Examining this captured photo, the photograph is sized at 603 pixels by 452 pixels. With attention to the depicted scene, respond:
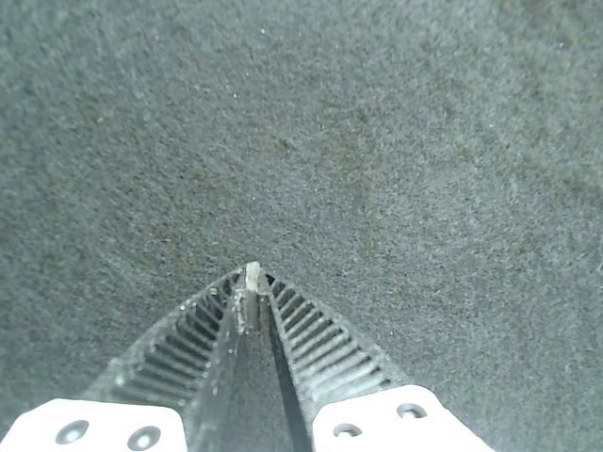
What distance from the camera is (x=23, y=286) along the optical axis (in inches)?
5.62

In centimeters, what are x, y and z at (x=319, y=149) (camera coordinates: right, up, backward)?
(1.0, 2.5, -15.6)

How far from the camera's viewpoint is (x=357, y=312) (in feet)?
0.53

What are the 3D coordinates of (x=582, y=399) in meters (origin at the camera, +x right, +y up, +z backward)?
(0.118, -0.074, -0.174)

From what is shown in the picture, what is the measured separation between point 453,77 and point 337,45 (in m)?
0.05

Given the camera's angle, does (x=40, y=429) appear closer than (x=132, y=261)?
Yes

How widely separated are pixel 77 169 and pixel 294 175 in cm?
7.4

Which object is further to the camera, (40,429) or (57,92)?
(57,92)

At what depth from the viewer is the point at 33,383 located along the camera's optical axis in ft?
0.47

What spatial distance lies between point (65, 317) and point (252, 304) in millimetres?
69

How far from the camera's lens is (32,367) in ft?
0.47

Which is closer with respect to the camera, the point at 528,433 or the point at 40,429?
the point at 40,429

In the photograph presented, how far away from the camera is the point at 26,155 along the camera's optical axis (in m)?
0.14

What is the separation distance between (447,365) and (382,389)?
0.09 m

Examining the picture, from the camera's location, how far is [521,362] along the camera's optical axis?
0.17 meters

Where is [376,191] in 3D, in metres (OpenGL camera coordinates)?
(0.031, 0.010, -0.160)

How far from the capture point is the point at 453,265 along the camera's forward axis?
165 millimetres

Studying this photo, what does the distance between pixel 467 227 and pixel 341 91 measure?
0.07 meters

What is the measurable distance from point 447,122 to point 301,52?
0.06 m

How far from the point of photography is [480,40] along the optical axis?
0.16 metres

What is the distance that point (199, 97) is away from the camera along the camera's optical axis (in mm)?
150
